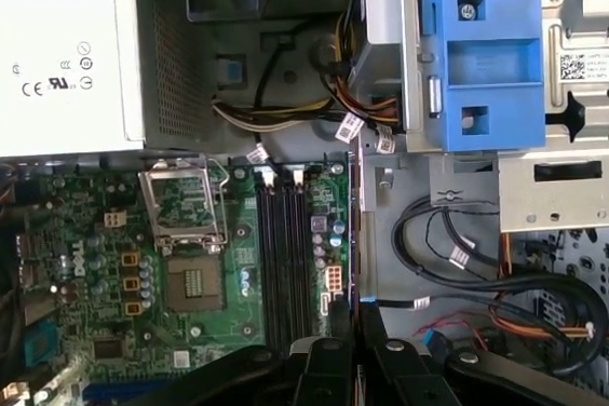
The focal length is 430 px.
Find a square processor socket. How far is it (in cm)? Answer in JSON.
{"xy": [195, 278], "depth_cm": 31.7}
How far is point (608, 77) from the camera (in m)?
0.173
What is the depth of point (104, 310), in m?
0.318
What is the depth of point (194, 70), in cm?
25.7
